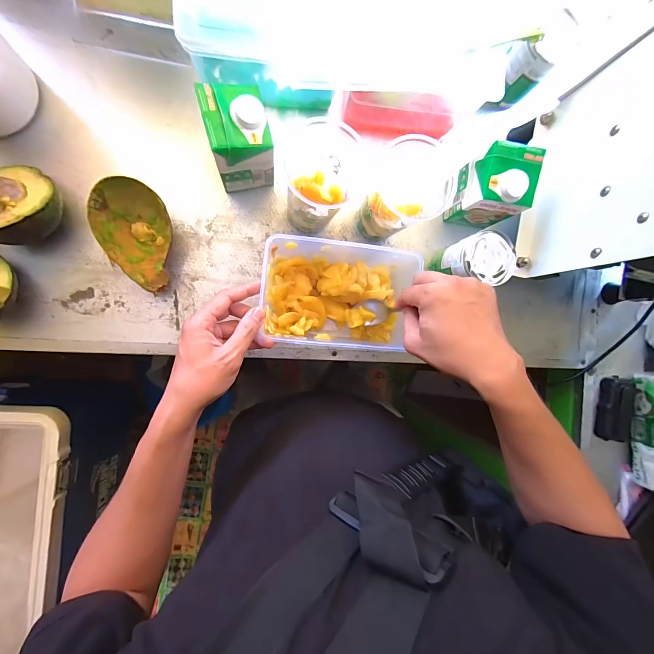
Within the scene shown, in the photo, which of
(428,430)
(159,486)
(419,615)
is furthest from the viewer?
(428,430)

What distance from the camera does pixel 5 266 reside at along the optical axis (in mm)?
396

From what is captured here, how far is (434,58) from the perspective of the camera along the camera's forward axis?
478 millimetres

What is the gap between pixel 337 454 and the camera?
34.8 cm

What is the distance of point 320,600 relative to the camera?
0.195 m

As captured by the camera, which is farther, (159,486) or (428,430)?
(428,430)

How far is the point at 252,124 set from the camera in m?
0.360

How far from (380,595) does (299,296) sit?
1.108 ft

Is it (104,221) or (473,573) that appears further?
(104,221)

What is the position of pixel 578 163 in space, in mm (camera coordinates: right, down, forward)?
(328, -213, 416)

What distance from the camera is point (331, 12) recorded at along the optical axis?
0.446m

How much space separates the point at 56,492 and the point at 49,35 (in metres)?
0.642

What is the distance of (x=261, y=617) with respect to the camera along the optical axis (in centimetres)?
18.5

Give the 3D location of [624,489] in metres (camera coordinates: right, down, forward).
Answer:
(0.522, 0.286, 0.560)

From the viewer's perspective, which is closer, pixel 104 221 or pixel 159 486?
pixel 159 486

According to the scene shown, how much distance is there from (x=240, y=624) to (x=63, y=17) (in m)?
0.695

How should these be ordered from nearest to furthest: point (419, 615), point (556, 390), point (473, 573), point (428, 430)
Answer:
point (419, 615), point (473, 573), point (556, 390), point (428, 430)

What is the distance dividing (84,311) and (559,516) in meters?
0.599

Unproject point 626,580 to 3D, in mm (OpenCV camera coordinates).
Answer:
(252, 213, 268)

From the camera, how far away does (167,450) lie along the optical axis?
1.070 feet

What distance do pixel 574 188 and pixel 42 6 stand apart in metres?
0.740

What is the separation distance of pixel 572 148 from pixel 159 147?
22.31 inches

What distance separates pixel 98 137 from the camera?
0.430 m
